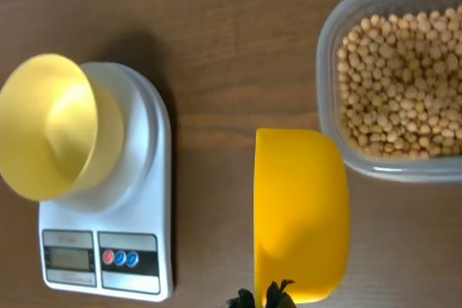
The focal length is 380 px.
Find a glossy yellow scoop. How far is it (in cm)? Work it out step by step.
Position in the image: (301, 190)
Edge pixels: (301, 130), (301, 301)
Span in pixels = 301 − 130 = 171 px
Actual span ≈ 5.3 cm
Depth = focal length × actual span ÷ span in pixels = 380 × 5.3 ÷ 171 = 11.8 cm
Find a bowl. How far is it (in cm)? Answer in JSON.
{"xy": [57, 123], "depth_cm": 34.9}
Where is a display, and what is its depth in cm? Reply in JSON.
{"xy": [66, 257], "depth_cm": 37.3}
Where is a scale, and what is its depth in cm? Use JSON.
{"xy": [105, 226], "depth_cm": 35.1}
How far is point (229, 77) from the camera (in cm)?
33.4
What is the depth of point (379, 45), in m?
0.238
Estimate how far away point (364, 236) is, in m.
0.287
